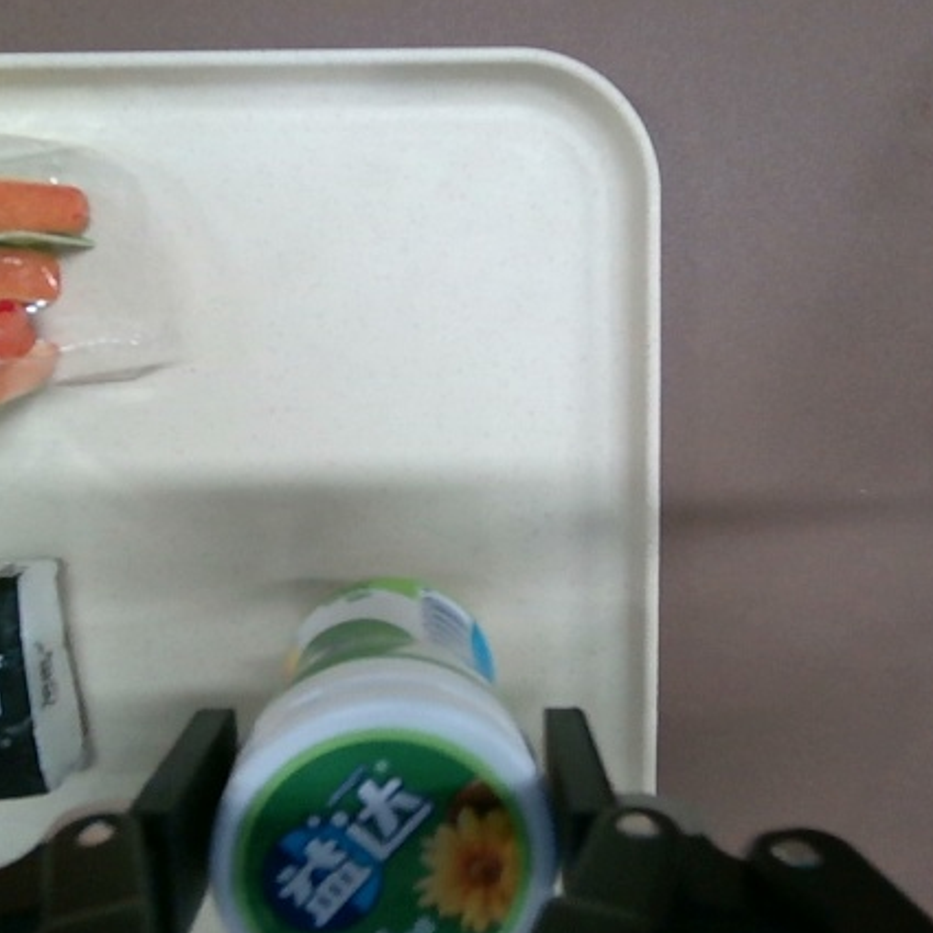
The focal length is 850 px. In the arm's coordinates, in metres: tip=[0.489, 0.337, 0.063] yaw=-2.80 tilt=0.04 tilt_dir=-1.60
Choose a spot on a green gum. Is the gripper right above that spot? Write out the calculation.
Green gum: pixel (380, 835)
Spot straight below the gripper: (395, 739)
Gap right in the picture ≈ -0.002 m
Gap up in the picture ≈ -0.005 m
Picture right, in the arm's axes = (cos(yaw), sin(yaw)) = (cos(-2.80), sin(-2.80)) = (-0.942, -0.335)
Picture up, in the arm's axes = (-sin(yaw), cos(yaw)) = (0.335, -0.942)
Move = gap right × picture right + gap up × picture up = -0.002 × (-0.942, -0.335) + (-0.005) × (0.335, -0.942) = (0.000, 0.005) m
Target = tip + move = (0.489, 0.337) + (0.000, 0.005) = (0.489, 0.342) m
Distance to move = √(0.000² + 0.005²) = 0.005 m
Lined up (within 0.02 m)? 0.005 < 0.02, so yes
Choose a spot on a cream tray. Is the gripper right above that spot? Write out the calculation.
Cream tray: pixel (396, 317)
Spot straight below the gripper: (395, 739)
Gap right in the picture ≈ -0.001 m
Gap up in the picture ≈ 0.081 m
Picture right, in the arm's axes = (cos(yaw), sin(yaw)) = (cos(-2.80), sin(-2.80)) = (-0.942, -0.335)
Picture up, in the arm's axes = (-sin(yaw), cos(yaw)) = (0.335, -0.942)
Move = gap right × picture right + gap up × picture up = -0.001 × (-0.942, -0.335) + 0.081 × (0.335, -0.942) = (0.028, -0.076) m
Target = tip + move = (0.489, 0.337) + (0.028, -0.076) = (0.517, 0.261) m
Distance to move = √(0.028² + (-0.076)²) = 0.081 m
Lined up (within 0.02 m)? 0.081 ≥ 0.02, so no
